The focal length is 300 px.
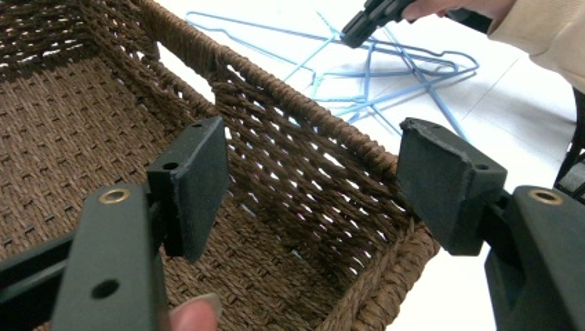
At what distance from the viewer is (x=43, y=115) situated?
26.3 centimetres

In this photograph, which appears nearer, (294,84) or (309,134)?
(309,134)

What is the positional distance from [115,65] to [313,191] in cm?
26.8

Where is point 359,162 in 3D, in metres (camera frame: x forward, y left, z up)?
(0.137, -0.031, 0.002)

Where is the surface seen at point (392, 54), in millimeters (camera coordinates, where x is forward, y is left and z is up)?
(432, -145, 161)

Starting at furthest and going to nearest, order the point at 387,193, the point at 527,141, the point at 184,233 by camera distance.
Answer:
1. the point at 527,141
2. the point at 387,193
3. the point at 184,233

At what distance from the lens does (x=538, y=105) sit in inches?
15.56

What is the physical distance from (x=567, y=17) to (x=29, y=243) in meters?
0.497

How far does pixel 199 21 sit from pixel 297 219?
351 mm

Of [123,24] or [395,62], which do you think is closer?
[123,24]

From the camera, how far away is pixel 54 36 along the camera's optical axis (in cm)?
30.3

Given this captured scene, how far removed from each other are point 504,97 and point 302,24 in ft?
0.986

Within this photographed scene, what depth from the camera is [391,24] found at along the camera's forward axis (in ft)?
1.628

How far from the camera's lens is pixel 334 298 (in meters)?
0.198

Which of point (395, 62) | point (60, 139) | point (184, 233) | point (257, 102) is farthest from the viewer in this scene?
point (395, 62)

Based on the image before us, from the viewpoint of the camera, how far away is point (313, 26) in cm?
45.3

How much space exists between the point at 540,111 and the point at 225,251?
0.432 m

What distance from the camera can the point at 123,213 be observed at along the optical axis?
2.66 inches

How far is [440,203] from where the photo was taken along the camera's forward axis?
8.7cm

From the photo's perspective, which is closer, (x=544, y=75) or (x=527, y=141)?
(x=527, y=141)

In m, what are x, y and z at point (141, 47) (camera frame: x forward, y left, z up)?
(0.240, 0.122, 0.095)

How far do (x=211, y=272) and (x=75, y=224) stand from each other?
0.102 m

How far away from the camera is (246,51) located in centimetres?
38.2
